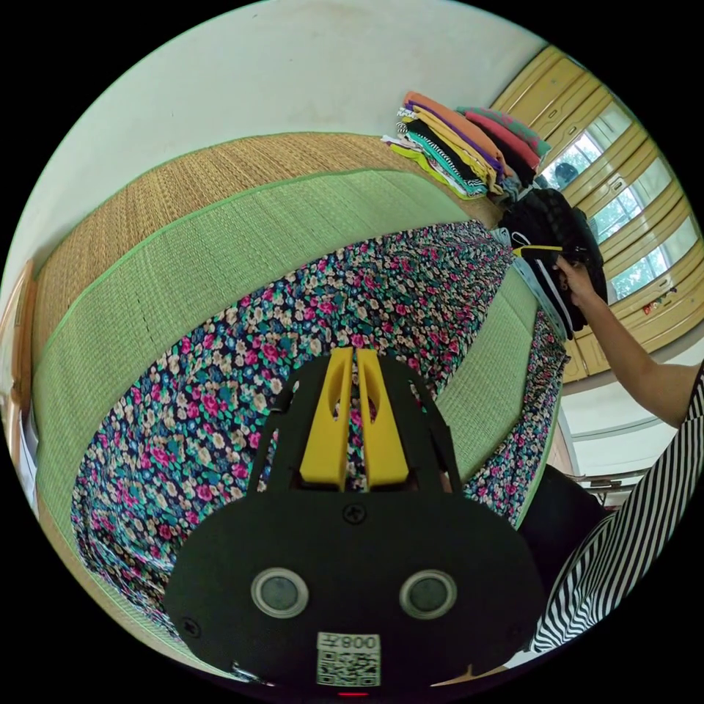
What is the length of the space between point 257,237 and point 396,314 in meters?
0.209

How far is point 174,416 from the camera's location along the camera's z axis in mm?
145

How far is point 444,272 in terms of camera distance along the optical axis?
31.2cm

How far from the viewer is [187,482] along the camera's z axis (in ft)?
0.444

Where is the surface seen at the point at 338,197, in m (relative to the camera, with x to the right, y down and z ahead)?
(-0.029, -0.278, 0.294)

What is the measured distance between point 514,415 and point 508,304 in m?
0.233

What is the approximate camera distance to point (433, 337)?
25.7cm

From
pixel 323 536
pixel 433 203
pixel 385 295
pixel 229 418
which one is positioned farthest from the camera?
pixel 433 203

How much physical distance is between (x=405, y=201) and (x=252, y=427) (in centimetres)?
47.7

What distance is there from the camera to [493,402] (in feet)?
0.874

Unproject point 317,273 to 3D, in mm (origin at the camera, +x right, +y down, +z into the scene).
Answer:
(-45, -102, 233)

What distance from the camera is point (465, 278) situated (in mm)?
324

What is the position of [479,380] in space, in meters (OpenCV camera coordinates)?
(0.182, 0.031, 0.270)

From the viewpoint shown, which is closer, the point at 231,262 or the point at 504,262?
the point at 231,262

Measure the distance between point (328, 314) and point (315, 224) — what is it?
15.1 cm

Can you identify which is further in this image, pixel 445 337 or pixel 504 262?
pixel 504 262

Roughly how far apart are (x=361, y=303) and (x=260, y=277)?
0.124 metres

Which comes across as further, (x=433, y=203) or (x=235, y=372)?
(x=433, y=203)

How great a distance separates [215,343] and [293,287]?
10.3cm

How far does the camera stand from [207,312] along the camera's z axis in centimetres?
18.3

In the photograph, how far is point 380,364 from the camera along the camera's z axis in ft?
0.355

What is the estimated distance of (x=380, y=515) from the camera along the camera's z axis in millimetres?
46

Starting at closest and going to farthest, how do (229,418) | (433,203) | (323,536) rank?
(323,536) < (229,418) < (433,203)
